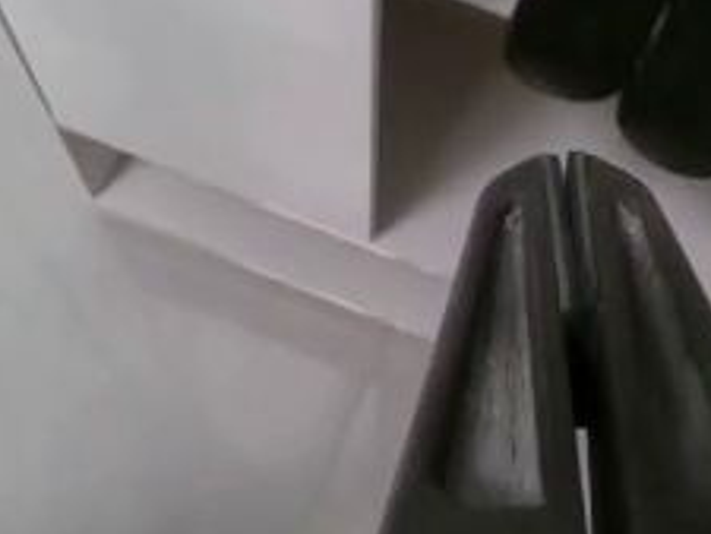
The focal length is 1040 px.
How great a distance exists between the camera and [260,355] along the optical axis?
976mm

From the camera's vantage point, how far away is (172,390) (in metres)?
0.97

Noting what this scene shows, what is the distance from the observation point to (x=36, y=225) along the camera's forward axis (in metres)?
1.05

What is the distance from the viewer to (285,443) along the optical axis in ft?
3.10

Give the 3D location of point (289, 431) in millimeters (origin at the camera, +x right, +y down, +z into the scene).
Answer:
(-56, 147, 947)

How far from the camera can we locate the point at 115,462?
0.95 meters

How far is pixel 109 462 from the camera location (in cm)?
95.6

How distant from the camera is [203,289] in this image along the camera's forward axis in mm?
1007

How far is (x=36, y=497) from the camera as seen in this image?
37.45 inches

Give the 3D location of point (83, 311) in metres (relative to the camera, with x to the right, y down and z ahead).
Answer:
(-0.251, 0.041, 1.014)

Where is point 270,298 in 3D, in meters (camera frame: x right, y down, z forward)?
(-0.077, 0.029, 0.993)

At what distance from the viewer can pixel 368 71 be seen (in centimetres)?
54.4
